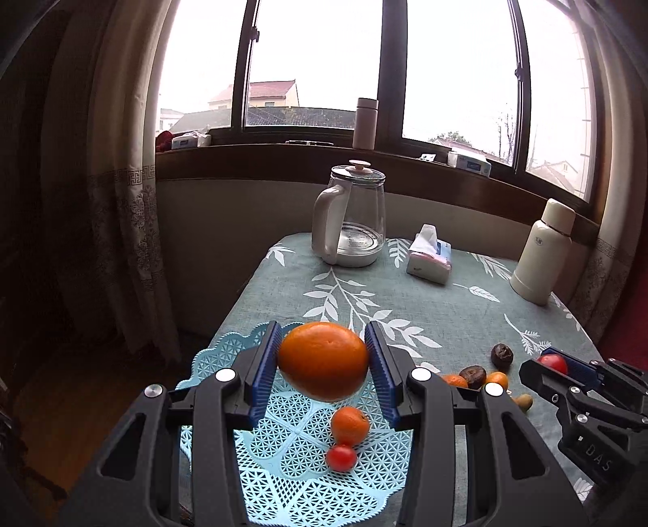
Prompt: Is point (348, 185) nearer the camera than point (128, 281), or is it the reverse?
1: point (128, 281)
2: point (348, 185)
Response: 2

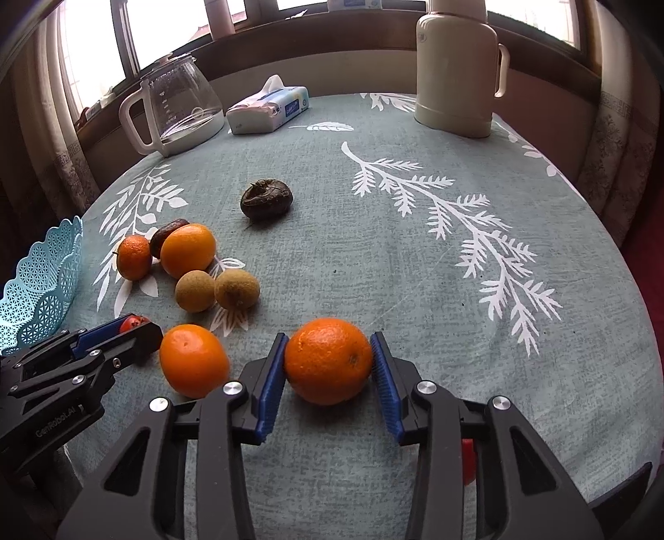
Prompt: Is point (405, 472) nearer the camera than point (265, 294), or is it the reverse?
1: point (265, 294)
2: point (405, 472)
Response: 2

